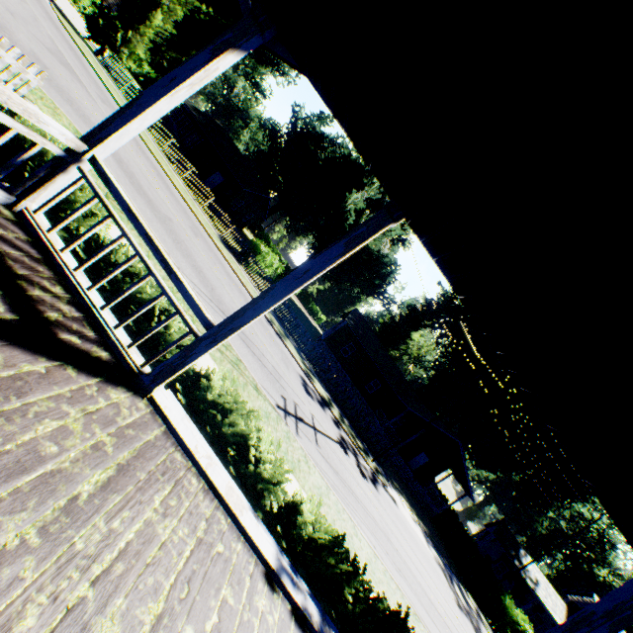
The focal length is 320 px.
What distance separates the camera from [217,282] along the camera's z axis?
13781 mm

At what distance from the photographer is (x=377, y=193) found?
41688mm

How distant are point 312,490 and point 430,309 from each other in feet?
175

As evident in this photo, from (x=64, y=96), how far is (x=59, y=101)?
1.10m

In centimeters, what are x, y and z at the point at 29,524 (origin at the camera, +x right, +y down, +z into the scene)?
(-172, 125, 190)

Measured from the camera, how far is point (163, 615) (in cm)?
226

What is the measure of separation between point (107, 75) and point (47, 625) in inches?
1165

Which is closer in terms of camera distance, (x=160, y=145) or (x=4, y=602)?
(x=4, y=602)

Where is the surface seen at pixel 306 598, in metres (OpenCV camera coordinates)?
(-0.12, 3.31, 3.71)

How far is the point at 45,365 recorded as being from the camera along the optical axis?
2.65 meters

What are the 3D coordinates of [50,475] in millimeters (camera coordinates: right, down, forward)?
(-1821, 1088, 2170)

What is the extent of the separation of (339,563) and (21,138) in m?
9.56

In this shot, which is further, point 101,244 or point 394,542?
point 394,542

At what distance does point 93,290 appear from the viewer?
3574mm

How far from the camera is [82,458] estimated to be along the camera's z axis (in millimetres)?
2441

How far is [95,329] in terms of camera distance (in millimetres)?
3465

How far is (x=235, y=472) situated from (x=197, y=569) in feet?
9.18

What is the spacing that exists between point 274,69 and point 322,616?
219 feet

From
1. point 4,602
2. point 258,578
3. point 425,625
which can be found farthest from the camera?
point 425,625

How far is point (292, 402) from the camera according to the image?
41.6 feet

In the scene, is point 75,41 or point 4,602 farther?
point 75,41

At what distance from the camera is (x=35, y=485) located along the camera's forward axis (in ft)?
6.72

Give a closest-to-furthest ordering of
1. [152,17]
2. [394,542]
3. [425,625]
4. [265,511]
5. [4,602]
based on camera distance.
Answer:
[4,602] → [265,511] → [425,625] → [394,542] → [152,17]
